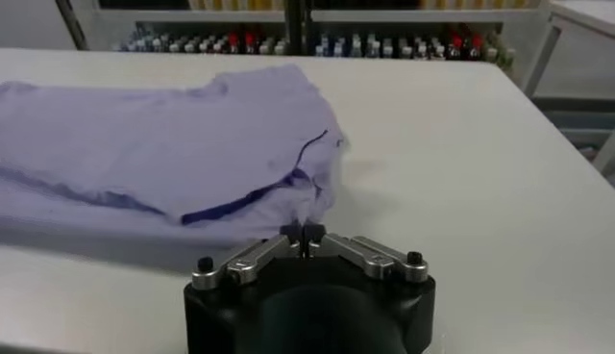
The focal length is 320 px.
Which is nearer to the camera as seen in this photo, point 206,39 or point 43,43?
point 206,39

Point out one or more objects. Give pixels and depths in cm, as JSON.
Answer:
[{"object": "dark purple seam line shows", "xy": [231, 208], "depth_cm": 27.5}]

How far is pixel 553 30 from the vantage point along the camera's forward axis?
3.593 feet

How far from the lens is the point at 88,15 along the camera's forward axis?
1.409 meters

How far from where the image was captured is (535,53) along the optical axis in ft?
3.863

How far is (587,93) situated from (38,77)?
8.944ft

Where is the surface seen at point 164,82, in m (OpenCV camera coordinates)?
(-0.264, -0.177, 0.571)

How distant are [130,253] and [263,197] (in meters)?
0.124

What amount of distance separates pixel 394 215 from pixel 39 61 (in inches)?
31.71

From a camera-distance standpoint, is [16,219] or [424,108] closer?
[16,219]

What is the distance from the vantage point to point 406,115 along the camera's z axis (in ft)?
1.483

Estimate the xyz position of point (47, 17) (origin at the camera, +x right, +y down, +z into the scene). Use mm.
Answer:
(-1755, -1082, 2108)

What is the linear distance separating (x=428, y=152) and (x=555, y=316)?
0.682 feet

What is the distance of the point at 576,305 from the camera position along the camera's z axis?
0.755 feet

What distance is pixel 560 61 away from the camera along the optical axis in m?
1.926

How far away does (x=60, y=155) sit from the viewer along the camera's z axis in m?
0.368

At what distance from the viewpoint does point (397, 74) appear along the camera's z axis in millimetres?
574

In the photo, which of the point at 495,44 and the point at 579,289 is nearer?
the point at 579,289
